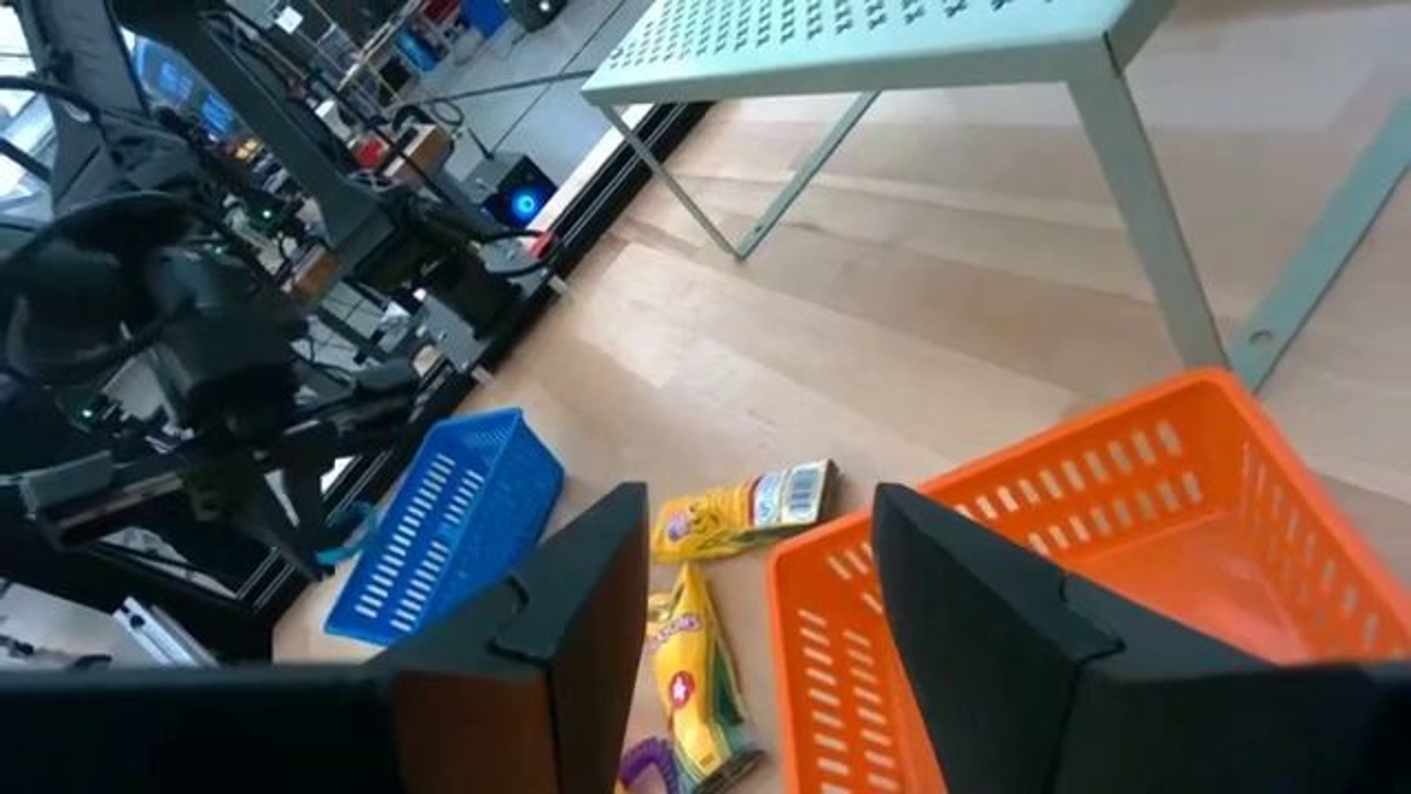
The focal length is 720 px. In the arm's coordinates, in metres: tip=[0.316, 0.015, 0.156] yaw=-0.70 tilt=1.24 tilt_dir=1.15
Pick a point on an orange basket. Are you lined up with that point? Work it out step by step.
Orange basket: pixel (1147, 508)
Going straight down, the gripper lands at: (1111, 785)
Gap right in the picture ≈ 0.042 m
Gap up in the picture ≈ 0.072 m
Picture right, in the arm's axes = (cos(yaw), sin(yaw)) = (cos(-0.70), sin(-0.70)) = (0.765, -0.644)
Picture up, in the arm's axes = (-sin(yaw), cos(yaw)) = (0.644, 0.765)
Move = gap right × picture right + gap up × picture up = 0.042 × (0.765, -0.644) + 0.072 × (0.644, 0.765) = (0.078, 0.028) m
Target = tip + move = (0.316, 0.015) + (0.078, 0.028) = (0.394, 0.043) m
Length of the move = √(0.078² + 0.028²) = 0.083 m
Lined up (within 0.02 m)? 0.083 ≥ 0.02, so no
